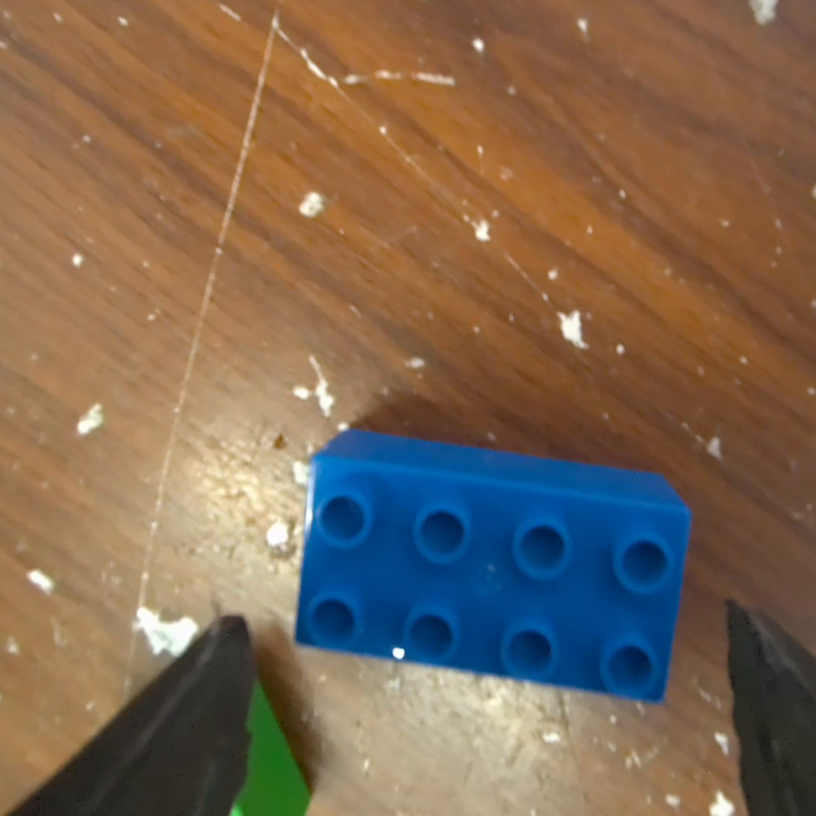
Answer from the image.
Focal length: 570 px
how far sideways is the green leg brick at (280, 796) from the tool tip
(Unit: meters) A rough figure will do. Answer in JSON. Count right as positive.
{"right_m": -0.04}
